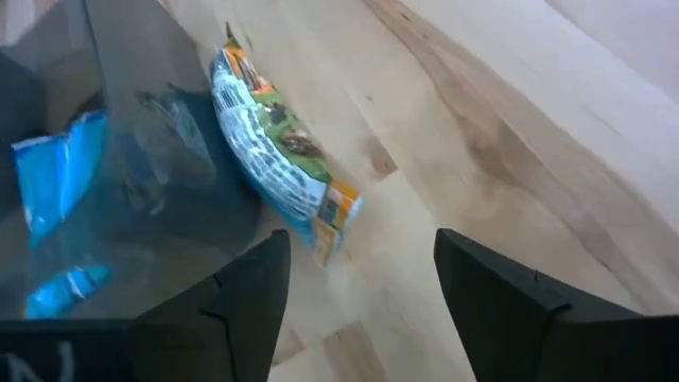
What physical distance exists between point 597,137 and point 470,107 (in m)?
0.045

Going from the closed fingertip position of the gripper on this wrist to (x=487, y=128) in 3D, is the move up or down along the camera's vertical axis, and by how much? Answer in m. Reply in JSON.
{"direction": "up", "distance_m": 0.042}

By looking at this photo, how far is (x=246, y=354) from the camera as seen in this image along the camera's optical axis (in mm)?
67

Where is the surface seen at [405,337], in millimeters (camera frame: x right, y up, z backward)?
(25, -54, -125)

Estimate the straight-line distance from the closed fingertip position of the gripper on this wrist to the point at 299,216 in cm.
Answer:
3.6

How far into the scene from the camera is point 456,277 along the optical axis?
92mm

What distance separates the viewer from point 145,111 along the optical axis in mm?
181

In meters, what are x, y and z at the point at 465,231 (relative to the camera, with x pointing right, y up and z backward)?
(0.047, -0.016, -0.128)

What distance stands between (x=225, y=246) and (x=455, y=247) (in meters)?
0.104

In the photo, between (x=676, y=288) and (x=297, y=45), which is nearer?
(x=676, y=288)

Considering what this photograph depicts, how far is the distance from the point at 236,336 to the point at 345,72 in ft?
0.465

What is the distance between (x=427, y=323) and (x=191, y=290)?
8.8 centimetres

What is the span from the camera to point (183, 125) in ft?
0.584

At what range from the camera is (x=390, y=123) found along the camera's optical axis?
15.4 centimetres

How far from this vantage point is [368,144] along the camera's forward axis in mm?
155

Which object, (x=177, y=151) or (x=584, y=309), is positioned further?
(x=177, y=151)

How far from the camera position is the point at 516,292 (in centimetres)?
6.8

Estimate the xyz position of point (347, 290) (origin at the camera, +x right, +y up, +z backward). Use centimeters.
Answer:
(0.4, -4.0, -13.8)

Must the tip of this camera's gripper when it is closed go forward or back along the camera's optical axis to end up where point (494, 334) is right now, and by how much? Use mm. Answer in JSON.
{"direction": "back", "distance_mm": 34}

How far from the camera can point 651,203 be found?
0.108m

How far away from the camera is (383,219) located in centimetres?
14.2

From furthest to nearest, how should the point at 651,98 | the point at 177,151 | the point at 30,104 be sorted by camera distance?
the point at 30,104
the point at 177,151
the point at 651,98

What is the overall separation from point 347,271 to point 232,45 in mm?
126

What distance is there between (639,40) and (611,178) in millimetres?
54

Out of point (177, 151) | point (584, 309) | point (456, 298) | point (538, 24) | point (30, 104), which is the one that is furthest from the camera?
point (30, 104)

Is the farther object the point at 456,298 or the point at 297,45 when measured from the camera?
the point at 297,45

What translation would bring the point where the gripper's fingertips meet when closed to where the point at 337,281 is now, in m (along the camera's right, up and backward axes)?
(-0.010, -0.019, -0.032)
